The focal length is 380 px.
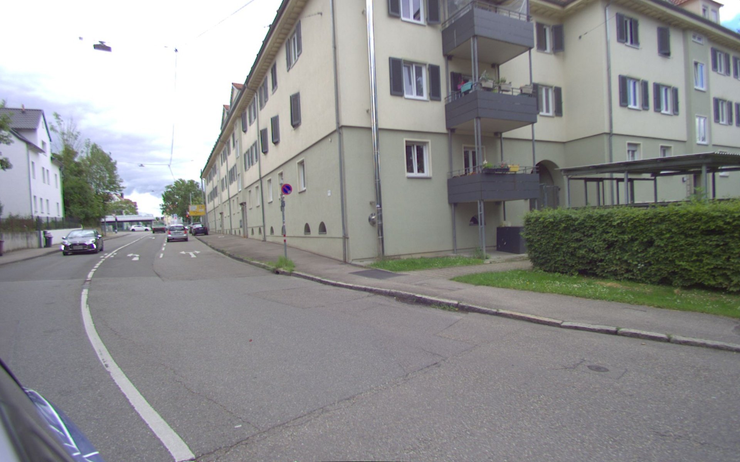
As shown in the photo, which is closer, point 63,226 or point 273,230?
point 273,230

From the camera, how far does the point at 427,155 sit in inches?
609

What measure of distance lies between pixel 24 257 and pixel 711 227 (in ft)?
99.6

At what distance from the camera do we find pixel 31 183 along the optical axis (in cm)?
3316

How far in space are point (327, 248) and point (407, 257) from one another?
3.30 m

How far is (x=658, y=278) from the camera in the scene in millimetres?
8201

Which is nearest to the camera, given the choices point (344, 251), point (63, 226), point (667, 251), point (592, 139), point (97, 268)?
point (667, 251)

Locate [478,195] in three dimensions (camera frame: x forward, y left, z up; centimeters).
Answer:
(1414, -422, 125)

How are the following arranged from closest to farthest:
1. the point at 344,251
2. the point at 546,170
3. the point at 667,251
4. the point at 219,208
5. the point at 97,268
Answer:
the point at 667,251 → the point at 344,251 → the point at 97,268 → the point at 546,170 → the point at 219,208

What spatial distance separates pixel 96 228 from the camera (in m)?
53.9

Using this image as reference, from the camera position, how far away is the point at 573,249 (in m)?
9.72

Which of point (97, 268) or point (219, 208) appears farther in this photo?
point (219, 208)

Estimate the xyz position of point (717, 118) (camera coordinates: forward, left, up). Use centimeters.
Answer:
(2190, -2008, 616)

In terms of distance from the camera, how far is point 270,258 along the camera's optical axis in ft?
55.2

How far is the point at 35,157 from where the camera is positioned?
34513 mm

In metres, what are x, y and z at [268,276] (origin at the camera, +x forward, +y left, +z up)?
(13.28, 3.31, -1.56)

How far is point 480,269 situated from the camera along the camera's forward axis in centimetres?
1220

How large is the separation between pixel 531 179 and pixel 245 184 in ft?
76.1

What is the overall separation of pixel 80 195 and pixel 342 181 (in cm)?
4643

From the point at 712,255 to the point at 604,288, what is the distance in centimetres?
193

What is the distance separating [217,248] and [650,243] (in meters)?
23.0

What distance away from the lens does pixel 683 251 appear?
25.1ft

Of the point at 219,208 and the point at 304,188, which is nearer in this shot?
the point at 304,188
